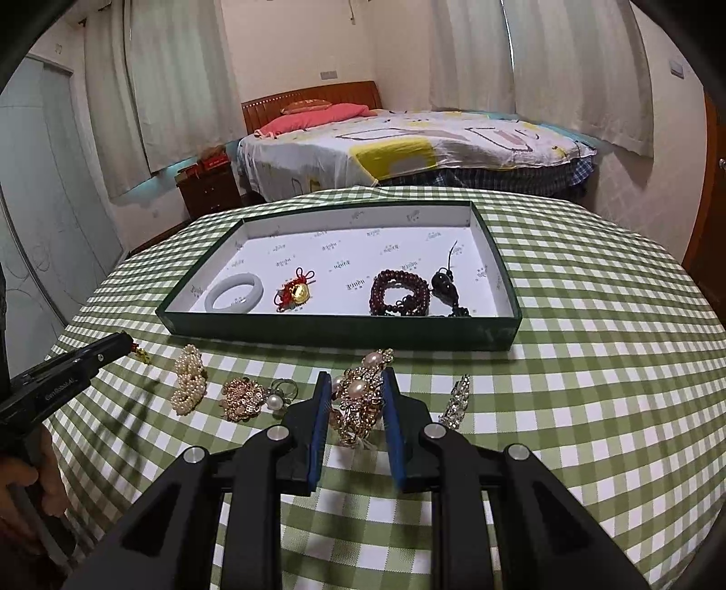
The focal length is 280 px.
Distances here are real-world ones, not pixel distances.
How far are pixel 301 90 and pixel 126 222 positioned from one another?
1.975 m

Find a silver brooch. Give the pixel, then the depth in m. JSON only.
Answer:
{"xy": [456, 402], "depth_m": 0.153}

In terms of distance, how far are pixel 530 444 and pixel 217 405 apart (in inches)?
8.53

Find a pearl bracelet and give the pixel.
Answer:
(188, 386)

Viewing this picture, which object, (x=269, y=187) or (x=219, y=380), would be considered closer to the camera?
(x=219, y=380)

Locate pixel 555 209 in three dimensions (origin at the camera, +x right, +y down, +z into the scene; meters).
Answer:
(0.373, -0.189, 0.391)

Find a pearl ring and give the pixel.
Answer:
[279, 395]

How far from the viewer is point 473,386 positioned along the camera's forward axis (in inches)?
6.58

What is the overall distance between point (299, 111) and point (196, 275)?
2.132 m

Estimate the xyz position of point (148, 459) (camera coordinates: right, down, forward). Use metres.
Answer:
(-0.160, 0.115, 0.149)

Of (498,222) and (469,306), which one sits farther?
(498,222)

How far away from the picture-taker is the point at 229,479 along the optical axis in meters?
0.062

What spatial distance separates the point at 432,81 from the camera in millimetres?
1508

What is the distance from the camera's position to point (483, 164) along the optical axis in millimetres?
648

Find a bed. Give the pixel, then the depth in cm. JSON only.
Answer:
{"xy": [409, 145], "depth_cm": 54.5}

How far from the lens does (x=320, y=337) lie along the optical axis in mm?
206

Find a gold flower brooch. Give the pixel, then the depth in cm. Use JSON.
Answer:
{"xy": [243, 400], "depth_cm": 17.9}

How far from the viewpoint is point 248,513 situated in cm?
4.6

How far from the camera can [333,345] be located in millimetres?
210

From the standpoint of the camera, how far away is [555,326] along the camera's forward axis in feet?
0.616

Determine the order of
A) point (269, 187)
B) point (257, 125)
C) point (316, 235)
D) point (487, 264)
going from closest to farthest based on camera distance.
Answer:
point (487, 264)
point (316, 235)
point (269, 187)
point (257, 125)

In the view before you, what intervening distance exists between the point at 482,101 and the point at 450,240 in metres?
1.758

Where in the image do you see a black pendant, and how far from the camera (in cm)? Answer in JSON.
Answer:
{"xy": [443, 284], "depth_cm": 22.7}
